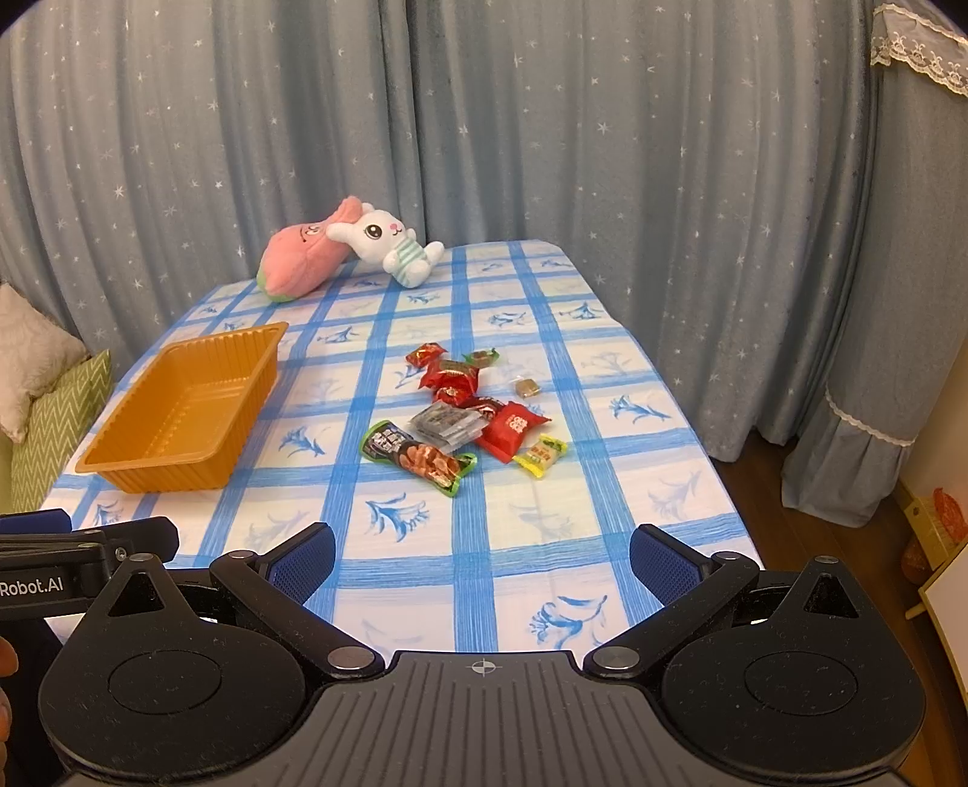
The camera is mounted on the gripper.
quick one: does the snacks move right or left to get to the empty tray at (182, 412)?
left
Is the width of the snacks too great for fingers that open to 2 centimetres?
yes
